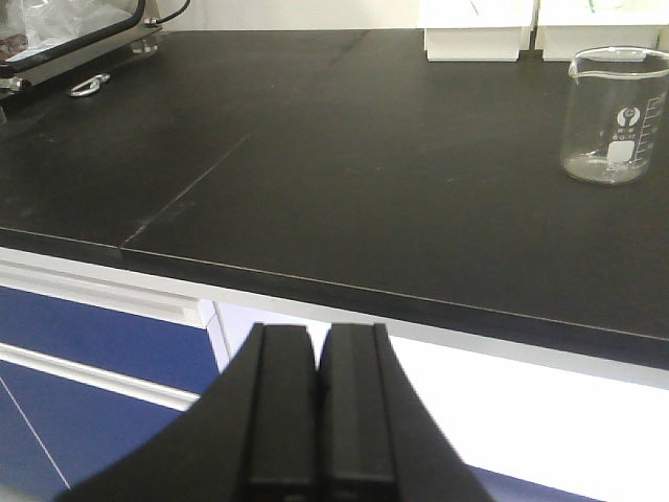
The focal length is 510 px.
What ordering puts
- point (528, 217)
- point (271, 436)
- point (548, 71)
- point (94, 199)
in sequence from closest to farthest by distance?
point (271, 436) → point (528, 217) → point (94, 199) → point (548, 71)

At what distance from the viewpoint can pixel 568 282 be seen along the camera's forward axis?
0.337 m

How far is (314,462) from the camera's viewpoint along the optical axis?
76mm

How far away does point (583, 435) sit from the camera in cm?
82.9

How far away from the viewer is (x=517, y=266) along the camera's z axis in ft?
1.167

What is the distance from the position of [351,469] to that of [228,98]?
0.700 meters

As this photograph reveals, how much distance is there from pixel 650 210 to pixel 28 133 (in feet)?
2.324

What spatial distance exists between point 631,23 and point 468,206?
1.364ft

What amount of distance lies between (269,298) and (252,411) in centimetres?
31.5

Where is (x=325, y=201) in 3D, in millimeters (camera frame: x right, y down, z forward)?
(3, -23, 457)

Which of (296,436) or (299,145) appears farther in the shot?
(299,145)

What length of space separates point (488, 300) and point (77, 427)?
0.643 meters

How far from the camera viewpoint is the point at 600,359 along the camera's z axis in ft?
1.030

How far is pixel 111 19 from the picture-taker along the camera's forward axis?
0.904m

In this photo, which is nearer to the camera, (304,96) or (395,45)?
(304,96)

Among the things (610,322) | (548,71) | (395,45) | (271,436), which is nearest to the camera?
(271,436)

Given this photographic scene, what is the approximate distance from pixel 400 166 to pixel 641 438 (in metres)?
0.612

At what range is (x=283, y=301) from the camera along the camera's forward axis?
392 mm

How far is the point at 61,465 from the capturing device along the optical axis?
83.8 cm

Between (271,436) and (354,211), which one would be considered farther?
(354,211)

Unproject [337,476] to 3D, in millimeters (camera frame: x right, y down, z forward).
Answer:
(2, 34, 71)

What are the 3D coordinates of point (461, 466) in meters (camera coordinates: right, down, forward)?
(0.019, 0.033, 0.072)

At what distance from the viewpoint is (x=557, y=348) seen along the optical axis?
0.322m
